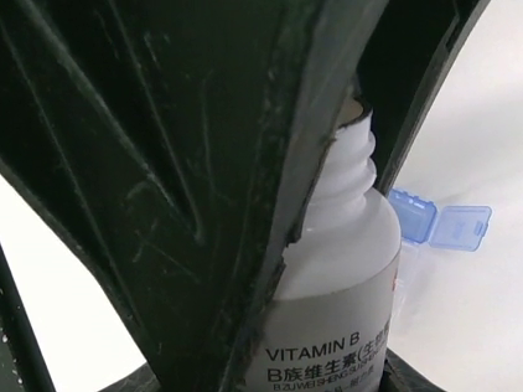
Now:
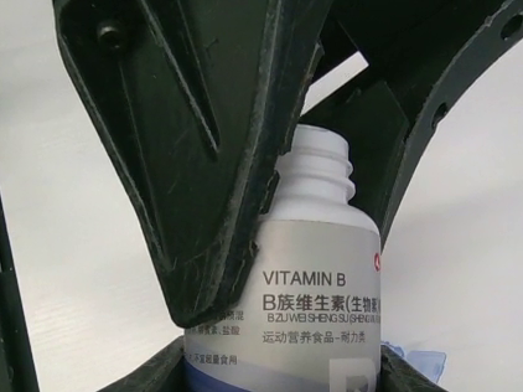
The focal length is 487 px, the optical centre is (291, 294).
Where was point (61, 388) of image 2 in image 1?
[36, 272]
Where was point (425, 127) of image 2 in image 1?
moved
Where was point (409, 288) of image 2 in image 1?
[446, 125]
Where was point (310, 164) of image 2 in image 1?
moved
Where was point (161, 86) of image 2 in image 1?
moved
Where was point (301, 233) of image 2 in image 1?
moved
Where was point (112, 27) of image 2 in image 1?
moved
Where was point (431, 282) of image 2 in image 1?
[475, 115]
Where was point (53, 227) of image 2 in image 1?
out of view
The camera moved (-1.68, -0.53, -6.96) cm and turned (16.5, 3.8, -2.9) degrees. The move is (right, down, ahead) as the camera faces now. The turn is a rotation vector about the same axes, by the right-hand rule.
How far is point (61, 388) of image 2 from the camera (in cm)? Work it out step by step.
Same point in image 1: (36, 272)
Lens distortion: small
Without the rotation = (36, 272) rotated by (-16.5, -3.8, 2.9) degrees = (-16, 402)
Disparity in x = -16 - 61 = -77 px
Pixels from centre = -16 - 291 = -307 px
Depth = (focal length × move right - pixels from centre × move ahead) / disparity = (487 × (-1.68) - (-307) × (-6.96)) / (-77) = (-818.16 - 2136.72) / (-77) = -2954.88 / (-77) = 38.4 cm
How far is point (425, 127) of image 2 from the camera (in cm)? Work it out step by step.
Same point in image 1: it moved, so can't triangulate
Depth by eye ≈ 15.1 cm
